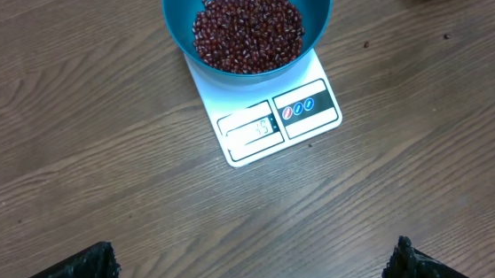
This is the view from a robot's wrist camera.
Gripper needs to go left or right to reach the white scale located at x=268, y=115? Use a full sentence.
Relative to the end effector, the white scale located at x=268, y=115 falls on the right.
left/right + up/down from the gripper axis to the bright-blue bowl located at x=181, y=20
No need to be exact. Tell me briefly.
It's 8 centimetres left and 7 centimetres up.
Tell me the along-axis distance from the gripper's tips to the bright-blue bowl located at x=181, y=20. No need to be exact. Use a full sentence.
Ignoring sideways offset, the bright-blue bowl located at x=181, y=20 is ahead of the fingertips along the approach axis by 27 centimetres.
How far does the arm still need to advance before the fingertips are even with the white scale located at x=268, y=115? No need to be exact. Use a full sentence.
Projected onto the approach axis, the distance from the fingertips to the white scale located at x=268, y=115 comes to 27 centimetres.
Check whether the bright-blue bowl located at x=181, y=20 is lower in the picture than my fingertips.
No.
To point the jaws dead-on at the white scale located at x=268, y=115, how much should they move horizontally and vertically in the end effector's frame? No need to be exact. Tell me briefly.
Go 1 centimetre right and 4 centimetres down.
